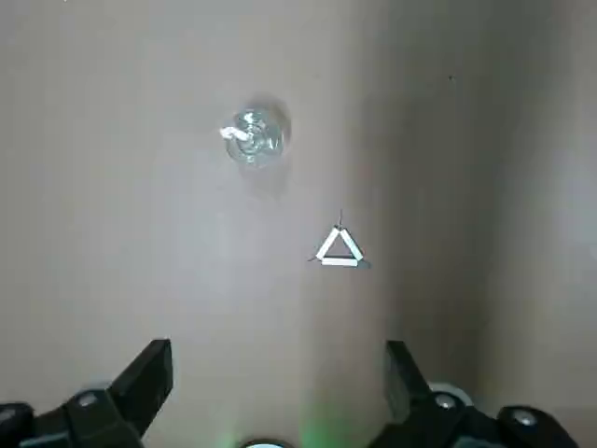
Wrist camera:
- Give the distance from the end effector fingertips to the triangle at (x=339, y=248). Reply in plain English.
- Distance from the claw tips to the triangle at (x=339, y=248) is estimated at 16.8 inches.
